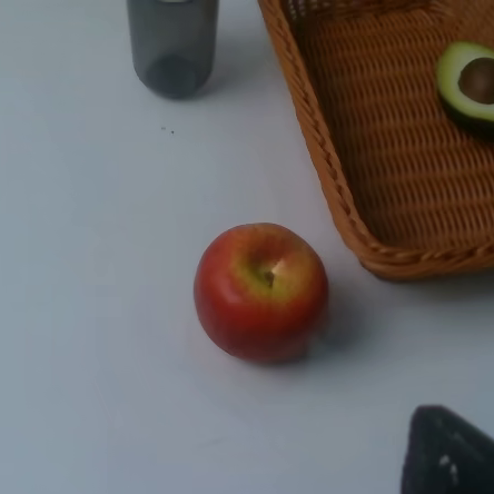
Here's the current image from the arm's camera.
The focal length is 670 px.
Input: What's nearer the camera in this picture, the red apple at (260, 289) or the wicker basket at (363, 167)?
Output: The red apple.
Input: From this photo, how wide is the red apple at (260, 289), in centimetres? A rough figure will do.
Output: ~8 centimetres.
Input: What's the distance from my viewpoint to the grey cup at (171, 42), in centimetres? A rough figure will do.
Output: ~48 centimetres.
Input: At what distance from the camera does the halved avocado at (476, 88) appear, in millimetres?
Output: ~466 millimetres.
